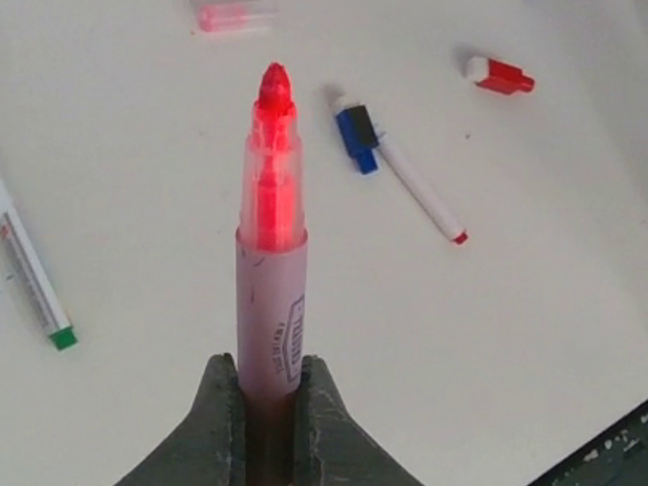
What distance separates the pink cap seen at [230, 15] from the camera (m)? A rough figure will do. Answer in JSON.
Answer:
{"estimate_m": 0.33}
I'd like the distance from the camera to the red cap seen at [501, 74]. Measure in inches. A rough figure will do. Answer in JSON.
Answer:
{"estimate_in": 16}
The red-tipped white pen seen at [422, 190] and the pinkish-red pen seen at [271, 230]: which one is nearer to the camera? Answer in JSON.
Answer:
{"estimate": "pinkish-red pen"}
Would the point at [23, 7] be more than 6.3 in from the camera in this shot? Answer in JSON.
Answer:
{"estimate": true}
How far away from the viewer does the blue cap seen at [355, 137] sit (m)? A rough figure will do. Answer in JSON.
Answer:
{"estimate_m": 0.35}
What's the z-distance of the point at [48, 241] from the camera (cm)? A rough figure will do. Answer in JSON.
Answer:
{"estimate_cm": 28}
